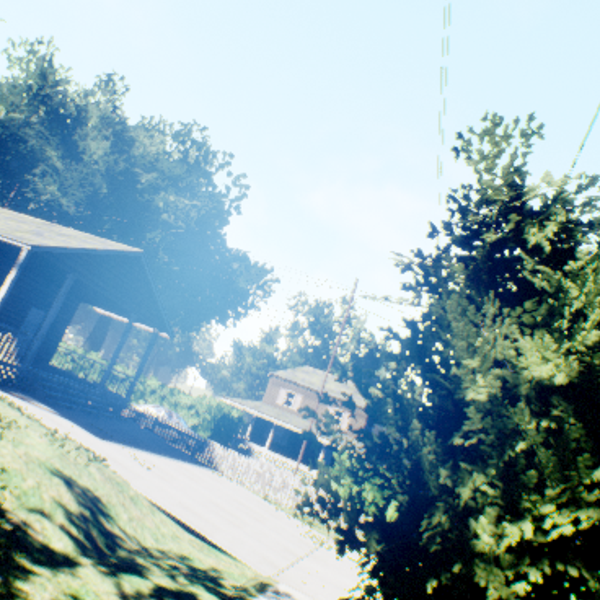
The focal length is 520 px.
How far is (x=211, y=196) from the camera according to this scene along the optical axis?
236 ft

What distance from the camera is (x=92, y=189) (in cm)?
6121

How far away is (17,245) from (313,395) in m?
42.1

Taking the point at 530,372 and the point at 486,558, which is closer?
the point at 486,558

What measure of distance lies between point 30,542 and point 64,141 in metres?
66.8

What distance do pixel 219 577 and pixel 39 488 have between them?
383 centimetres

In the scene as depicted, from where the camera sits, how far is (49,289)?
23.9m

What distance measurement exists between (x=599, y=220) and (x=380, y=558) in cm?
385

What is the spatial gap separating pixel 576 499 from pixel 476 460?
0.71 metres

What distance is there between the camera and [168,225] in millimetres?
64739

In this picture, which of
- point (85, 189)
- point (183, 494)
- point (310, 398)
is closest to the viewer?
point (183, 494)

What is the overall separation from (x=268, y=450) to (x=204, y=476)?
1276 inches

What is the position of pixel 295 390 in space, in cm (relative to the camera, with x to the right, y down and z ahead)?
(-73, 874, 5515)

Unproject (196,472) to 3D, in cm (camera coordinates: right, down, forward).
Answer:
(-392, 617, 1997)

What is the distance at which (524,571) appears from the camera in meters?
4.65

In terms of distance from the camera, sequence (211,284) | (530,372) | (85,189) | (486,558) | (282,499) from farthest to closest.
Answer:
(211,284) → (85,189) → (282,499) → (530,372) → (486,558)

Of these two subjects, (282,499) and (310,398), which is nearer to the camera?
(282,499)

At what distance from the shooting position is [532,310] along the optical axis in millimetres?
5587

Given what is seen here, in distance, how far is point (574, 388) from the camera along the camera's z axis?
4770 millimetres

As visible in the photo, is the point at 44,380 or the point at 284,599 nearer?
the point at 284,599

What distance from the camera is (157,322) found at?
2461 centimetres

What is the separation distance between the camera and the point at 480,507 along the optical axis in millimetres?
4711

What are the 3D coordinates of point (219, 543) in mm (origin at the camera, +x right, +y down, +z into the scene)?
(-1904, 5367, 12511)
